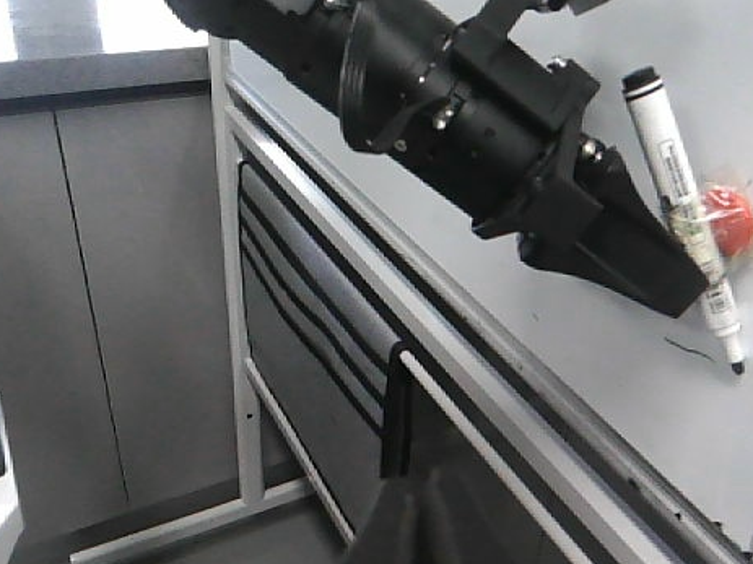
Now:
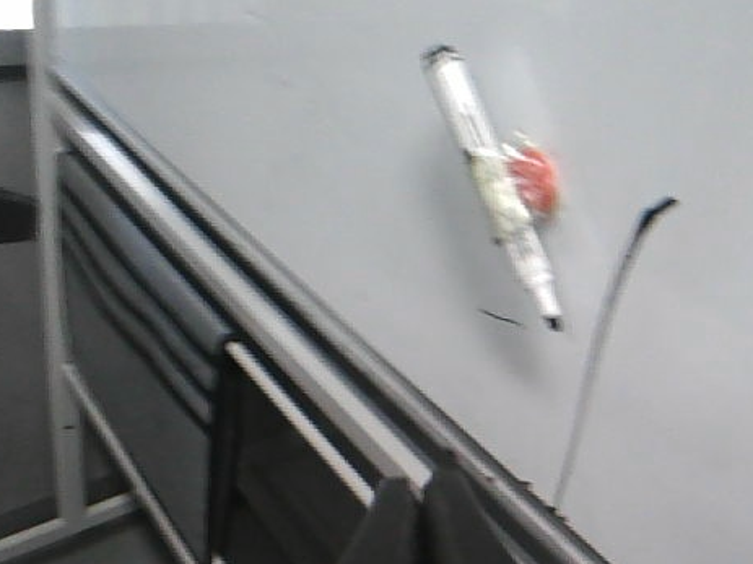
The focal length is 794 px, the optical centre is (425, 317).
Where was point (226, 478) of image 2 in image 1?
[396, 477]
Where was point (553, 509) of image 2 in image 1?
[750, 555]
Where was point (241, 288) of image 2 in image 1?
[411, 299]
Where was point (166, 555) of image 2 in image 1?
[335, 534]
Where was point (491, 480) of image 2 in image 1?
[679, 516]
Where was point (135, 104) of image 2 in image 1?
[310, 119]
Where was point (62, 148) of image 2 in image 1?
[241, 158]
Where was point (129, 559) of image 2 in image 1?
[302, 537]
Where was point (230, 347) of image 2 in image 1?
[401, 354]
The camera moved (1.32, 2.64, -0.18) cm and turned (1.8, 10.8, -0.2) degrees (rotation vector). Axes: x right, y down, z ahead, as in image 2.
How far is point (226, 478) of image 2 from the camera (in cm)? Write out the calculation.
In image 1: (396, 477)
Lens distortion: small
Without the rotation = (396, 477) rotated by (-1.8, -10.8, 0.2) degrees = (242, 507)
Shift in y = 507 - 478 = 29 px
Pixels from centre = 507 - 317 = 190 px
Depth = (focal length * move down - pixels from centre * move ahead) / shift = (794 * 2.64 - 190 * (-0.18)) / 29 = (2096.16 - (-34.2)) / 29 = 2130.36 / 29 = 73.5 cm
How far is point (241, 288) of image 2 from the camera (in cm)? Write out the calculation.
In image 1: (411, 299)
Lens distortion: small
Without the rotation = (411, 299) rotated by (-1.8, -10.8, 0.2) degrees = (259, 324)
Shift in y = 324 - 288 = 36 px
Pixels from centre = 324 - 317 = 7 px
Depth = (focal length * move down - pixels from centre * move ahead) / shift = (794 * 2.64 - 7 * (-0.18)) / 36 = (2096.16 - (-1.26)) / 36 = 2097.42 / 36 = 58.3 cm
